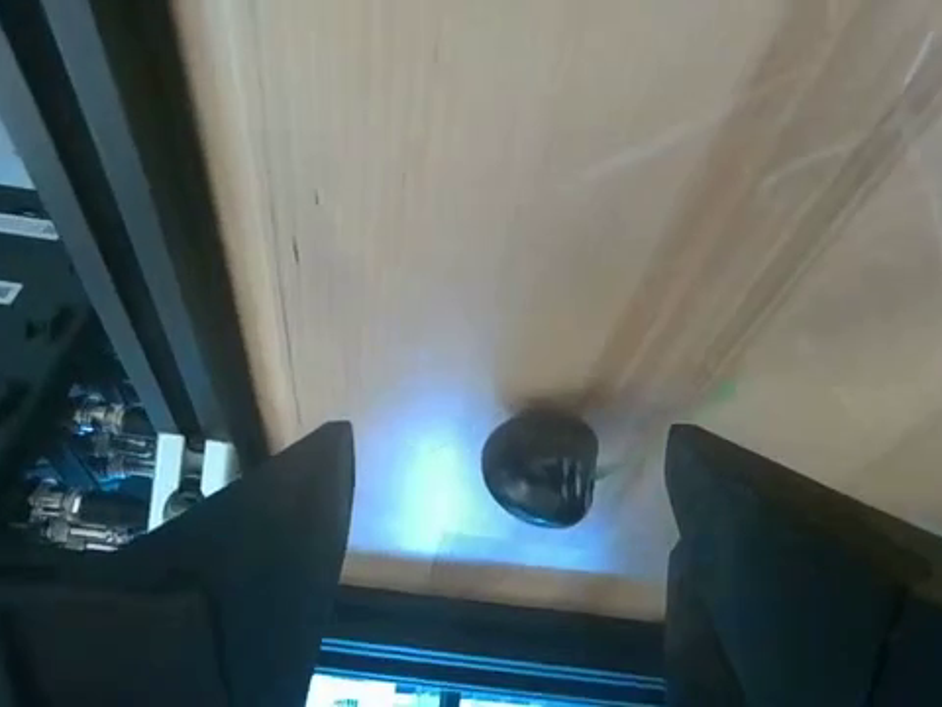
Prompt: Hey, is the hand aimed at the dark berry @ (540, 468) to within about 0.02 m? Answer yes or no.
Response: Yes.

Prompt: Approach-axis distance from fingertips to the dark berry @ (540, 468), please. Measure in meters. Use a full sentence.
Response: Only counting the approach direction, the dark berry @ (540, 468) is forward of the fingertip plane by 0.012 m.

